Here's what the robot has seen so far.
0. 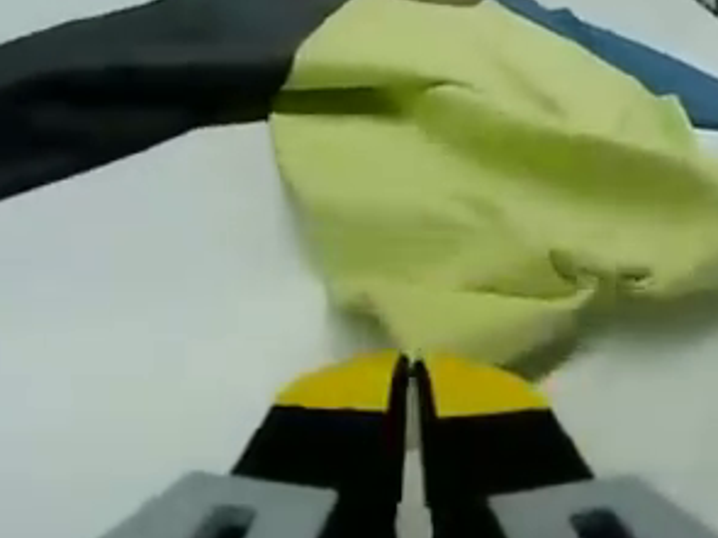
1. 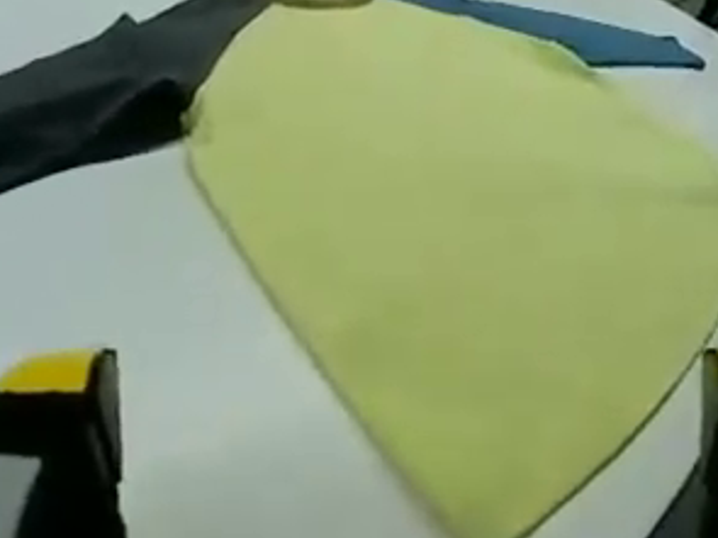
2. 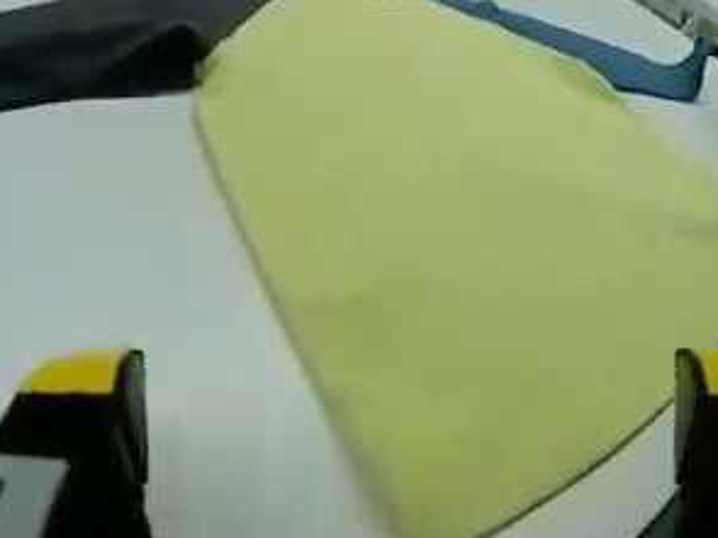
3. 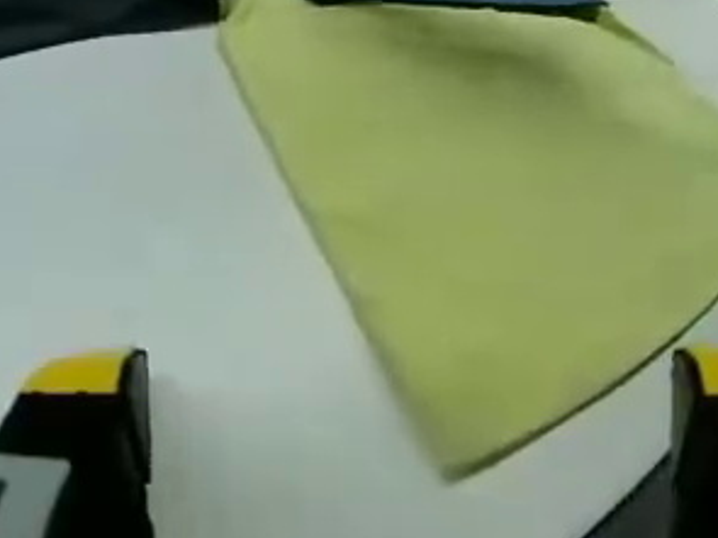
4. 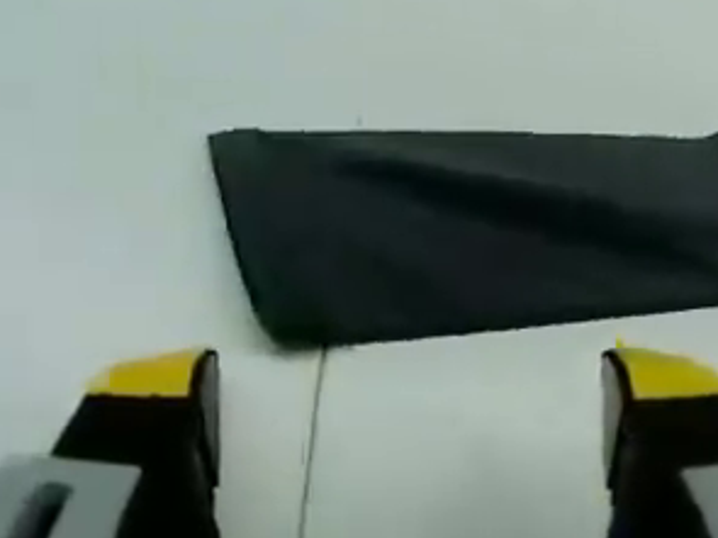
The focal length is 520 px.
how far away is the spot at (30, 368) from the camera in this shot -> About 12.1 cm.
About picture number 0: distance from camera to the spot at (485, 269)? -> It's about 17.6 cm away.
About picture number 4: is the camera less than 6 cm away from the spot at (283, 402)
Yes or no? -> no
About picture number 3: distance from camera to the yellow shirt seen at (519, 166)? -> 22.9 cm or so.
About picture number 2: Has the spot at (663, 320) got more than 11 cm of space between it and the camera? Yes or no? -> yes
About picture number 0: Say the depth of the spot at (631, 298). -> 21.9 cm, roughly.
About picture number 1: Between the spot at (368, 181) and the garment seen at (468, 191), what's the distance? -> ~5.5 cm
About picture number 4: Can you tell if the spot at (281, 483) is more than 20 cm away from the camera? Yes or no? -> no
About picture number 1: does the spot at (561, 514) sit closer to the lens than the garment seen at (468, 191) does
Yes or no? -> yes
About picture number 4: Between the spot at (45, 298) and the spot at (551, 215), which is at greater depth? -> The spot at (551, 215) sits farther back.
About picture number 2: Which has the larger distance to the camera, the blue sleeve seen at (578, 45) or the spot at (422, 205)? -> The blue sleeve seen at (578, 45) is the farther one.
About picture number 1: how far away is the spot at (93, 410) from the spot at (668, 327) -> It comes to 24.5 cm.
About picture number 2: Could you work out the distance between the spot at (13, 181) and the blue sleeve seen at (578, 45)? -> ~52.2 cm
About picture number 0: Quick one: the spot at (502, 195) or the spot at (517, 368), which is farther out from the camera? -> The spot at (502, 195) sits farther back.
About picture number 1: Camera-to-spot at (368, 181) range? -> Somewhere near 26.3 cm.
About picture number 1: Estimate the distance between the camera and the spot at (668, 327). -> The spot at (668, 327) sits about 22.5 cm away.
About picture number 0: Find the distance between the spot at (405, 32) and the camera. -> 29.7 cm, roughly.
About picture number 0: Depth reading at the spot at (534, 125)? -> Its depth is about 20.8 cm.
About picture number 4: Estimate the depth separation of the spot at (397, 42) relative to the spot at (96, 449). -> The spot at (397, 42) is farther by 19.9 cm.
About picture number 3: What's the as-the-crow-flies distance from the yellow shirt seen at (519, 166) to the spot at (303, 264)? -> About 11.8 cm, straight-line.
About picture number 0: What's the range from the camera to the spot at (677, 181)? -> Looks like 20.3 cm.
